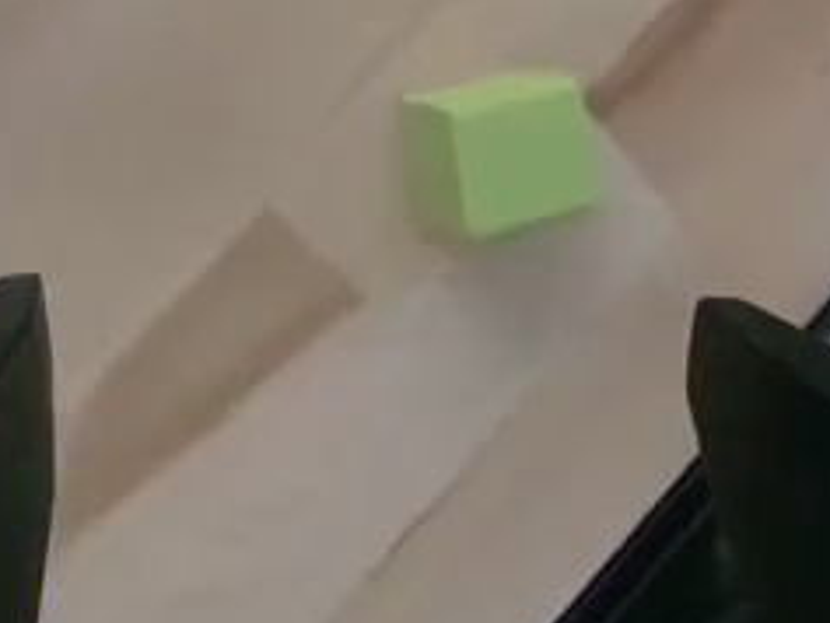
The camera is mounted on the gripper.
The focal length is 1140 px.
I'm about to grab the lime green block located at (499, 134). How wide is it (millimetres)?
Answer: I'd estimate 40 millimetres.
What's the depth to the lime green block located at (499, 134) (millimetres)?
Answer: 234 millimetres from the camera.
